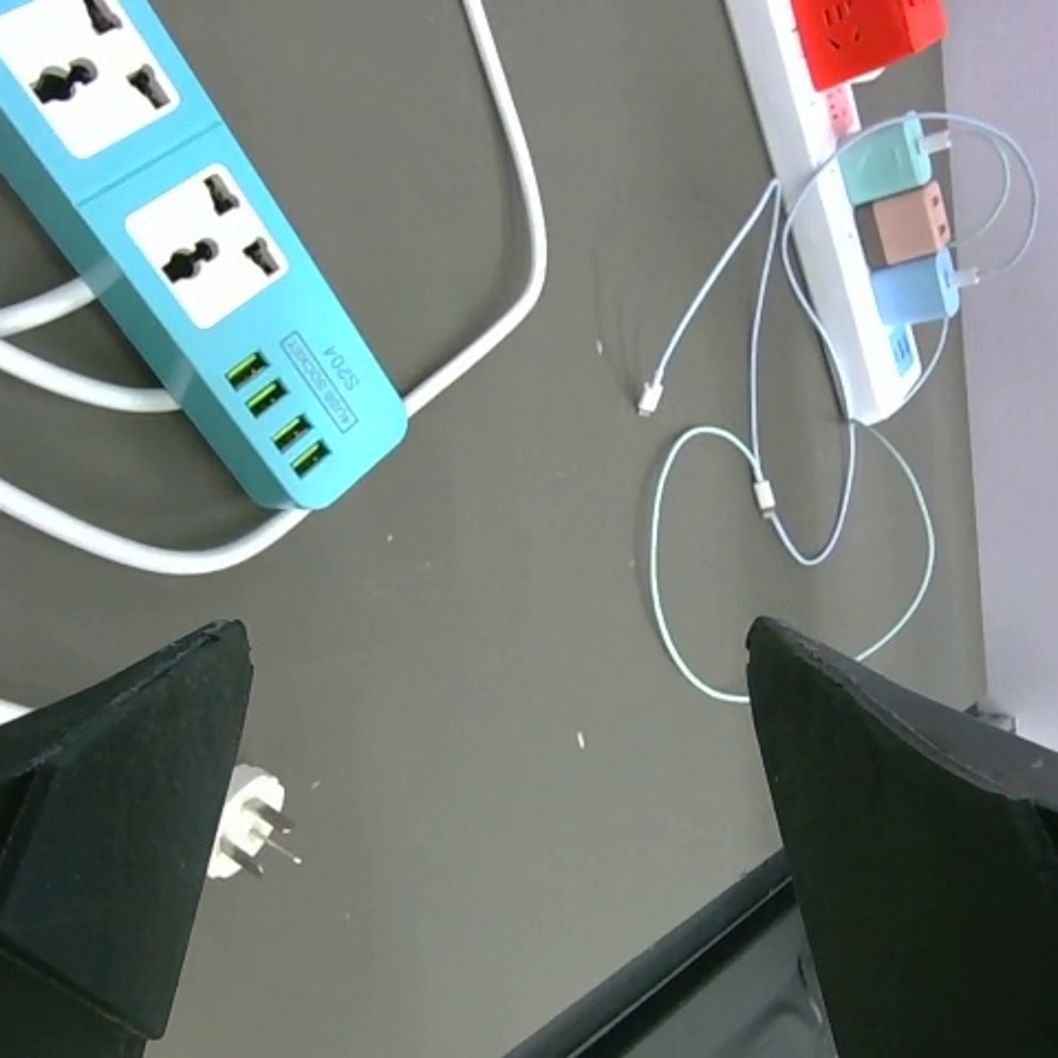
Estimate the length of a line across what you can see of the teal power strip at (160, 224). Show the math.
Actual span ~ 5.4 cm
Endpoints: (89, 280), (246, 159)
Apparent span = sqrt((246 - 89)**2 + (280 - 159)**2) = 198 px
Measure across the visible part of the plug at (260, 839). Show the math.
Actual span ~ 2.8 cm
Endpoints: (252, 874), (276, 778)
Apparent span = sqrt((276 - 252)**2 + (874 - 778)**2) = 99 px
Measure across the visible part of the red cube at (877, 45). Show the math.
Actual span ~ 6.9 cm
Endpoints: (803, 45), (931, 45)
Apparent span = 931 - 803 = 128 px
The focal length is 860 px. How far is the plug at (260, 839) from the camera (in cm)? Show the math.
Depth = focal length * actual span / apparent span = 860 * 2.8 / 99 = 24.3 cm
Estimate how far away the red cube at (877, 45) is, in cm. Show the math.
Depth = focal length * actual span / apparent span = 860 * 6.9 / 128 = 46.4 cm
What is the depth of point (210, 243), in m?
0.235
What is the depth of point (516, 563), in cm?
37.3
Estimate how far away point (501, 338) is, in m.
0.355
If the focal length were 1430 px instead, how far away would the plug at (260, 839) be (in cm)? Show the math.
Depth = focal length * actual span / apparent span = 1430 * 2.8 / 99 = 40.4 cm
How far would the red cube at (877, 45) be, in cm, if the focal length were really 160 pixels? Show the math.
Depth = focal length * actual span / apparent span = 160 * 6.9 / 128 = 8.6 cm
